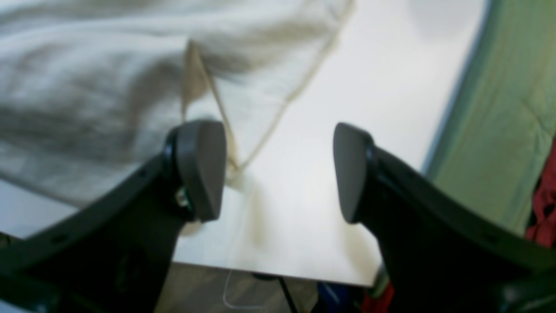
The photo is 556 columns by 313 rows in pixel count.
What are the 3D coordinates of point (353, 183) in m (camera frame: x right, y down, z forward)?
(0.028, 0.010, 0.090)

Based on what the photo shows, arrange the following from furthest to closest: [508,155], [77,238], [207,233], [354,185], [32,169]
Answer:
1. [508,155]
2. [207,233]
3. [32,169]
4. [354,185]
5. [77,238]

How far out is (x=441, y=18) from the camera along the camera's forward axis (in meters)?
0.192

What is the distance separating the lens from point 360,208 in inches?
3.47

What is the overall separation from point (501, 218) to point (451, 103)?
159mm

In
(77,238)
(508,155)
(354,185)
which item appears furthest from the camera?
(508,155)

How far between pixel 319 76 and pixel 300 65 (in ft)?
0.058

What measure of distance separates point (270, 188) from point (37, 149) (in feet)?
0.450

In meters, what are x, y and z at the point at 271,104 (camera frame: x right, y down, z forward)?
(-0.005, -0.036, 0.164)

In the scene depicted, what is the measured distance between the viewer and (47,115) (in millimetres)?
114

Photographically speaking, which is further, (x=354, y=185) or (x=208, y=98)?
(x=208, y=98)

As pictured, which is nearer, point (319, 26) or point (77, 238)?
point (77, 238)

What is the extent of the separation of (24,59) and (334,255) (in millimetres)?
239

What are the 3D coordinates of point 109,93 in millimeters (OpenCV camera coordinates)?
(-86, -32, 120)

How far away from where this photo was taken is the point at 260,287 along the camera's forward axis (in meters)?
1.014

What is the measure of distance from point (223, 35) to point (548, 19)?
0.309m

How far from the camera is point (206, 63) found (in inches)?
5.73

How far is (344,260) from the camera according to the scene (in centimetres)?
21.8

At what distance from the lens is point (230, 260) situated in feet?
0.608

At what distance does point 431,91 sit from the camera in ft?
0.670

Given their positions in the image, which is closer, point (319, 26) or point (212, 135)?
point (212, 135)

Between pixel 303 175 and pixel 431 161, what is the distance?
0.125 m

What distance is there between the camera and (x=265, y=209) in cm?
18.4
